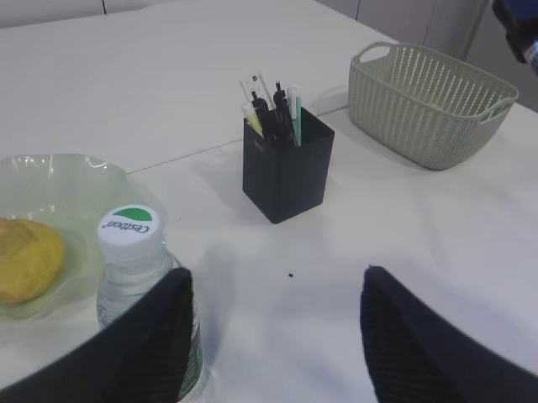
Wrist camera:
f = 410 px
Would you say the pen holder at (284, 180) is left or right of the gripper? -> right
how much further forward from fingertips to the pen holder
Give it in m. Round it. -> 0.31 m
